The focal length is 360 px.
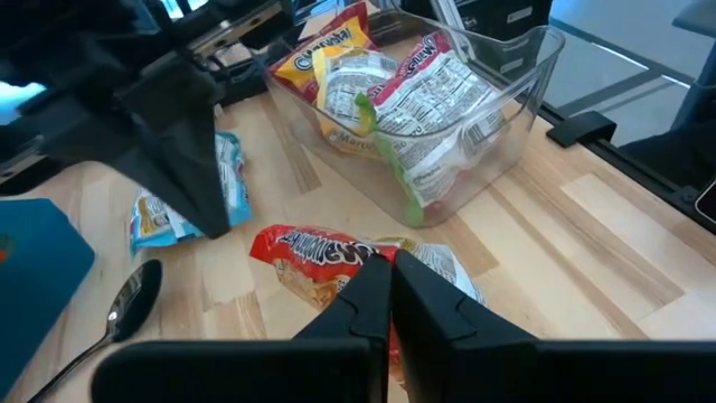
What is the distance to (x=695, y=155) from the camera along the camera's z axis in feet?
1.824

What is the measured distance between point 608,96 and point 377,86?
1863 millimetres

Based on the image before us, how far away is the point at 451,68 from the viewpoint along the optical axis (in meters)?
0.311

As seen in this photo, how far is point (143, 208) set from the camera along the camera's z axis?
329 millimetres

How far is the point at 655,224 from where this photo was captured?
0.889 ft

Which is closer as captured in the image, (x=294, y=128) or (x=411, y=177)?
(x=411, y=177)

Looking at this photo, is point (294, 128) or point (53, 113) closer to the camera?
point (53, 113)

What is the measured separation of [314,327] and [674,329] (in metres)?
0.265

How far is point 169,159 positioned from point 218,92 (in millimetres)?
43

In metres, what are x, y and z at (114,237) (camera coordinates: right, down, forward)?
(-0.246, 0.033, 0.359)

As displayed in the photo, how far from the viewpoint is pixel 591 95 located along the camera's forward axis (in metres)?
1.719

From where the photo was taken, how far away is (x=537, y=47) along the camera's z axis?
0.283m

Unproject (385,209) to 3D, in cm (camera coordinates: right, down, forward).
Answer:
(2.2, 0.4, 32.4)

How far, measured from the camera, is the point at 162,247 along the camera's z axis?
339 mm

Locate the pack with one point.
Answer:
[337,256]

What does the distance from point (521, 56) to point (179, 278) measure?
345mm

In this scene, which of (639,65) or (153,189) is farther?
(639,65)

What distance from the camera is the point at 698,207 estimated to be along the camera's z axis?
0.258 metres
